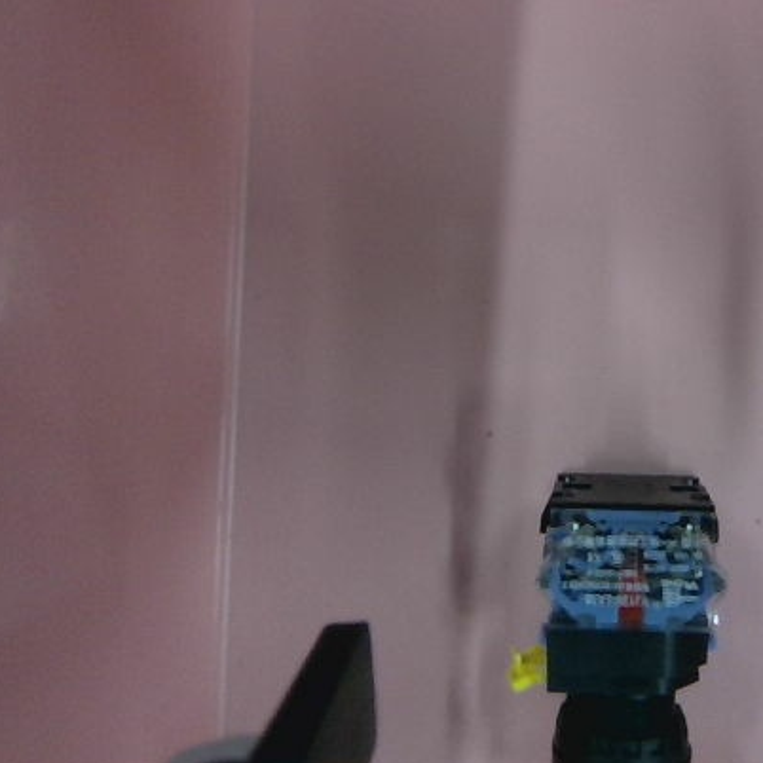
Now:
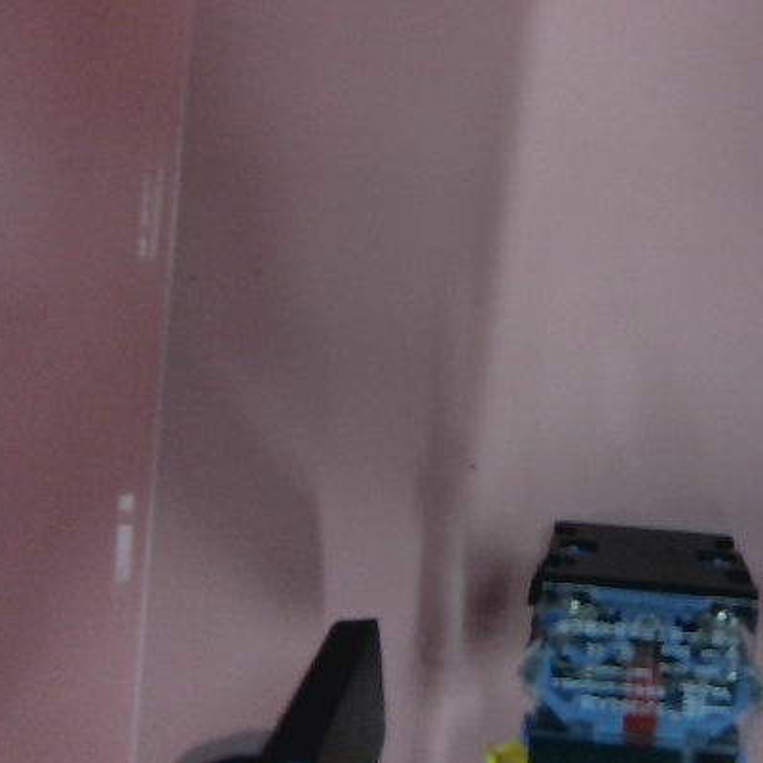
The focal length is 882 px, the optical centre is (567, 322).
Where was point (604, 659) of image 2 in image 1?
[601, 565]
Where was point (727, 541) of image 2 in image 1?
[693, 479]
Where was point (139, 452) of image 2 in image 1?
[220, 437]
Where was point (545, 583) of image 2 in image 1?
[552, 510]
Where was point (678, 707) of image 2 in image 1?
[659, 598]
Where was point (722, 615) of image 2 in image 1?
[689, 527]
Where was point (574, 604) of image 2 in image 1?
[575, 526]
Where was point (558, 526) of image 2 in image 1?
[560, 476]
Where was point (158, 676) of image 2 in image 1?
[242, 621]
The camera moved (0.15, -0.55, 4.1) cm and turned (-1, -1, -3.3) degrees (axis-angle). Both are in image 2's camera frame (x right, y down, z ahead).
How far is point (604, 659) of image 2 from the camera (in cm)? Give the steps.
Same point in image 1: (601, 565)
Lens distortion: small
Without the rotation = (601, 565) rotated by (1, 1, 3.3) degrees = (603, 551)
Disparity in y = 551 - 659 = -108 px
Pixels from centre = 551 - 322 = 229 px
Depth = (focal length × move down - pixels from centre × move ahead) / disparity = (882 × (-0.55) - 229 × 4.1) / (-108) = (-485.1 - 938.9) / (-108) = -1424 / (-108) = 13.2 cm
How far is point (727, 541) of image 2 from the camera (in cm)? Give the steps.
Same point in image 1: (693, 479)
Lens distortion: small
Without the rotation = (693, 479) rotated by (1, 1, 3.3) degrees = (700, 471)
Disparity in y = 471 - 541 = -70 px
Pixels from centre = 471 - 322 = 149 px
Depth = (focal length × move down - pixels from centre × move ahead) / disparity = (882 × (-0.55) - 149 × 4.1) / (-70) = (-485.1 - 610.9) / (-70) = -1096 / (-70) = 15.7 cm
